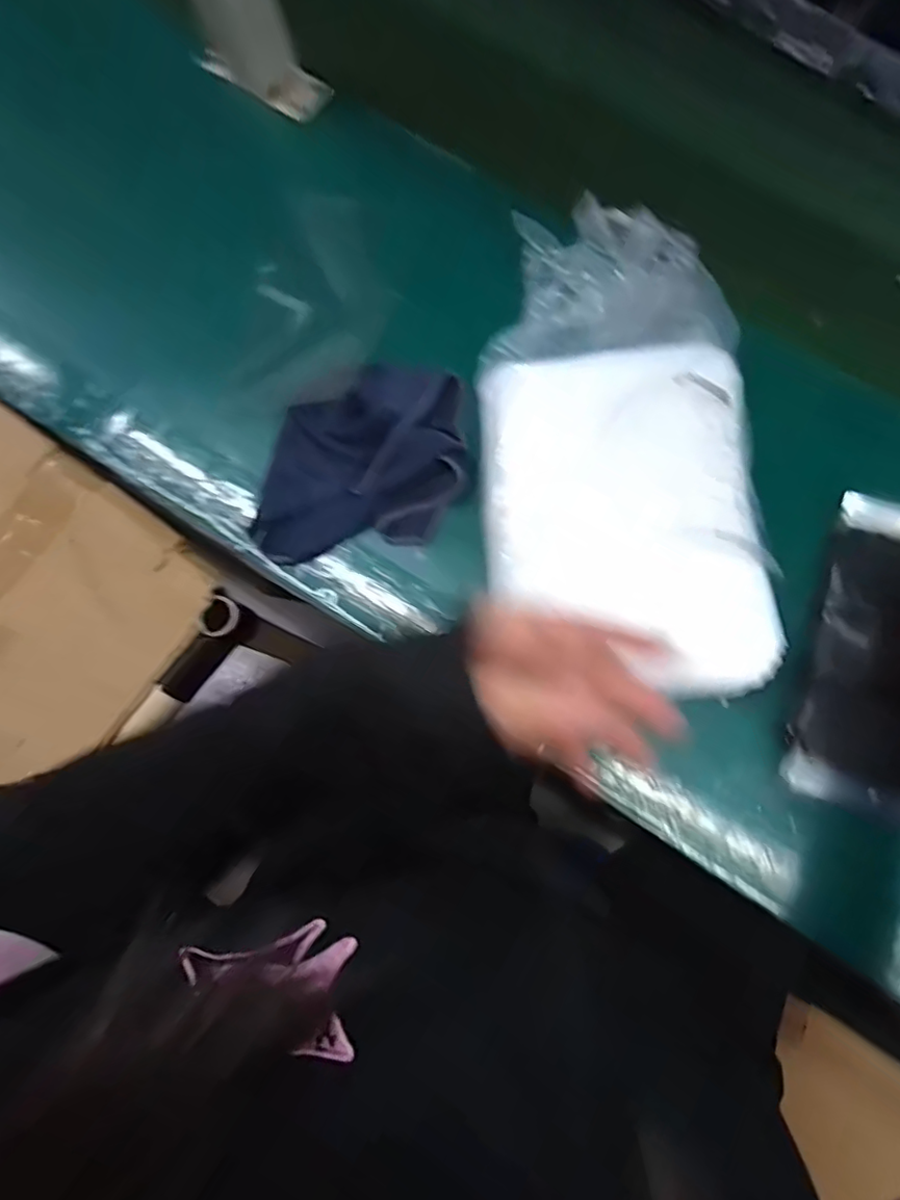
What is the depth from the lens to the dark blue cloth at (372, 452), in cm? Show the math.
Opposite edges: (265, 476), (469, 476)
Physical span across the view ≈ 14.0 cm
Span in the image = 469 - 265 = 204 px
Focal length ≈ 600 px
Depth = focal length * physical span / span in the image = 600 * 14.0 / 204 = 41.2 cm
